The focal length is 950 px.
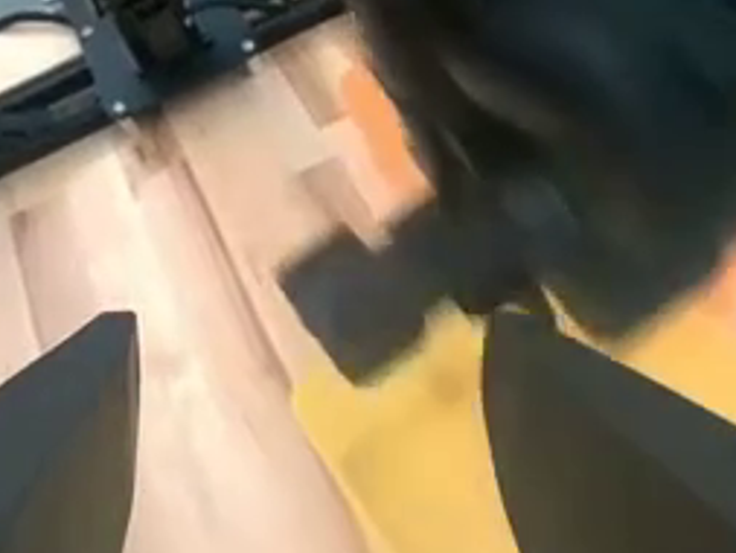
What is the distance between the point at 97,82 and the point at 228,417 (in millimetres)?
309

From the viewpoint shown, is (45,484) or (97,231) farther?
(97,231)

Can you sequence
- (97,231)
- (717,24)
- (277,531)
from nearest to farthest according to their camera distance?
(717,24) → (277,531) → (97,231)

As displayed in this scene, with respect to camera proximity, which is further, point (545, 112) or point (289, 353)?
point (289, 353)

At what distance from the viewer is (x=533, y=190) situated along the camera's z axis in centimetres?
29.3

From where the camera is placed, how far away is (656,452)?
0.08 m

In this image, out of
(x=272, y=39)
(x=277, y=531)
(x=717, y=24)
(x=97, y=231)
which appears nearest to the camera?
(x=717, y=24)

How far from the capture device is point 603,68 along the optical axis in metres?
0.20

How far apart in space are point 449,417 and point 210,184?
24.2 centimetres

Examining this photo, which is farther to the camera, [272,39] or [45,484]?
[272,39]

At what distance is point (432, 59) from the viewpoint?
0.840 ft

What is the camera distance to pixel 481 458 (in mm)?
507

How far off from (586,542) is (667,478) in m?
0.01

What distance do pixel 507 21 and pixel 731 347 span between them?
1.148 ft

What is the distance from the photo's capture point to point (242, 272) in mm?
603

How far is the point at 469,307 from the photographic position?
1.127 ft

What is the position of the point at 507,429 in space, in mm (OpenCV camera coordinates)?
(14, 16, 103)

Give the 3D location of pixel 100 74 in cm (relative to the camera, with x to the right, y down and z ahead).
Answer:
(-21.1, -15.9, 70.9)

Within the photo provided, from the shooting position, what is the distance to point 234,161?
66.0 centimetres

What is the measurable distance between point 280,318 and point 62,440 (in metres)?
0.51

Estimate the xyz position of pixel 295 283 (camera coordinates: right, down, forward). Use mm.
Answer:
(-28, 2, 345)

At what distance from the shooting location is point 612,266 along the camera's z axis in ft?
0.94

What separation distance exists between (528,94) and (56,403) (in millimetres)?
164
